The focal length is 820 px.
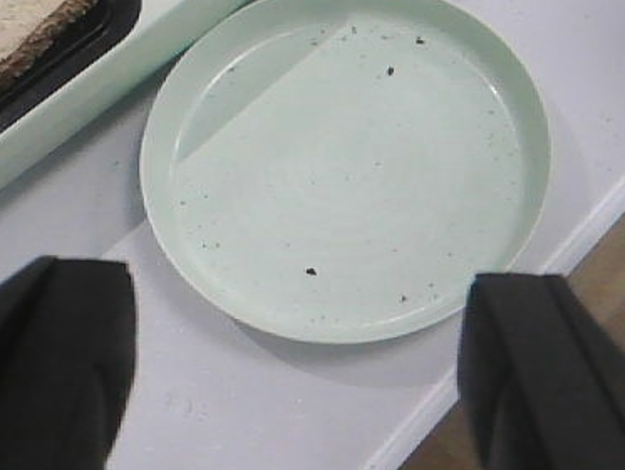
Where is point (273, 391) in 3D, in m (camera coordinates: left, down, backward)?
(0.016, 0.064, -0.348)

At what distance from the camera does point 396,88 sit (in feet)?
1.29

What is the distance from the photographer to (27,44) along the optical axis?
13.66 inches

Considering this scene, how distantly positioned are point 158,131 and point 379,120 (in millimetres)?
105

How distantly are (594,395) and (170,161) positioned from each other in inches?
12.43

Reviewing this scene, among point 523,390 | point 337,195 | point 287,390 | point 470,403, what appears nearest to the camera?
point 523,390

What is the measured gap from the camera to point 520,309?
0.10 metres

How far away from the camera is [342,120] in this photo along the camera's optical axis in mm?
390

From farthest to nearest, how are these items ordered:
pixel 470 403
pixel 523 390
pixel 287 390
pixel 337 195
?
1. pixel 337 195
2. pixel 287 390
3. pixel 470 403
4. pixel 523 390

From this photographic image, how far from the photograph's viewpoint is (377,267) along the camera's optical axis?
35.9 centimetres

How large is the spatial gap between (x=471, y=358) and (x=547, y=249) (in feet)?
0.86

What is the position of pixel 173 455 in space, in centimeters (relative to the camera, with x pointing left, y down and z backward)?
(5.6, 8.7, -34.3)

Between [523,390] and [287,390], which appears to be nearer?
[523,390]

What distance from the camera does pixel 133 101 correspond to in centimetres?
41.3

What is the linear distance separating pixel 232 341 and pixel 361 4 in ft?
0.59

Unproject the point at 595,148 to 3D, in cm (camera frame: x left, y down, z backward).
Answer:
(-13.0, -4.0, -37.7)

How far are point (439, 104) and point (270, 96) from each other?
3.24 inches

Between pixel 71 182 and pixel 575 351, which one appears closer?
pixel 575 351

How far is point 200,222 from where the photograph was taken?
375mm

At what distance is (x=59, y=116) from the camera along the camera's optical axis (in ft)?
1.17

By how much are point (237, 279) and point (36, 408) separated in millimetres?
276

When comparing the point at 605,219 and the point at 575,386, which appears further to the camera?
the point at 605,219

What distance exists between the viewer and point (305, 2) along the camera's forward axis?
1.330ft
